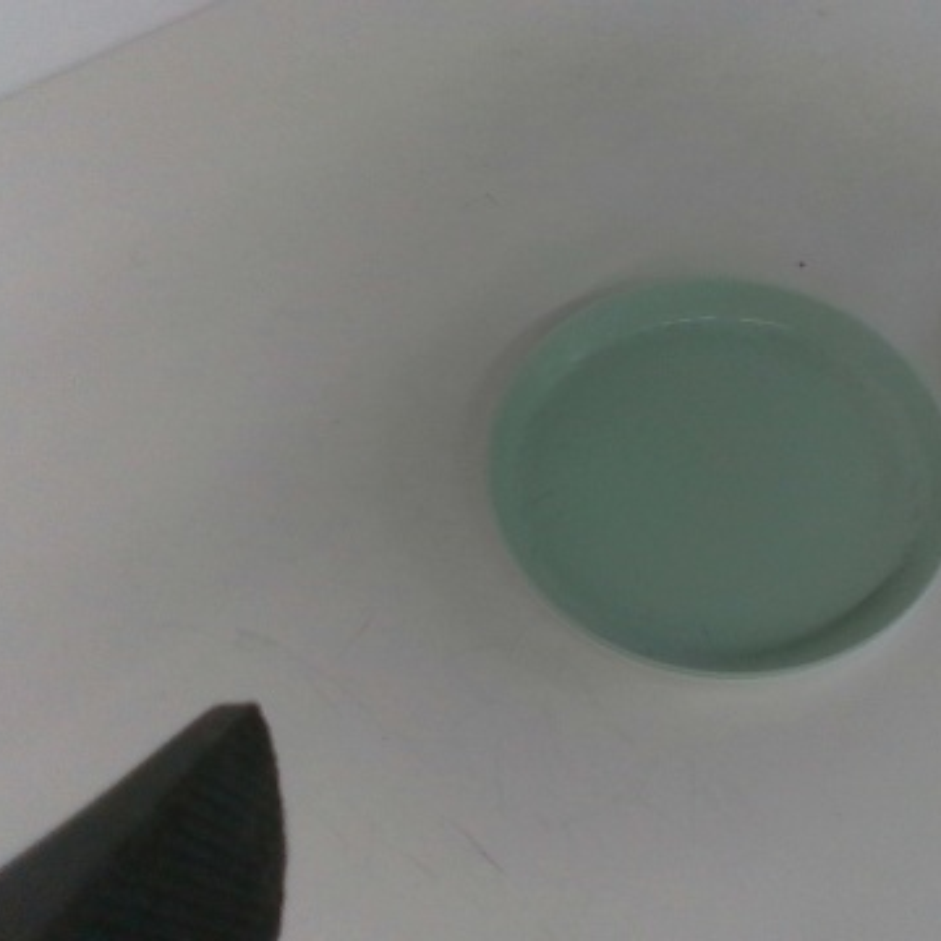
Give the straight-line distance between the pale mint green bowl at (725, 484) and the tool tip. In cm, please. Number only. -> 34.8
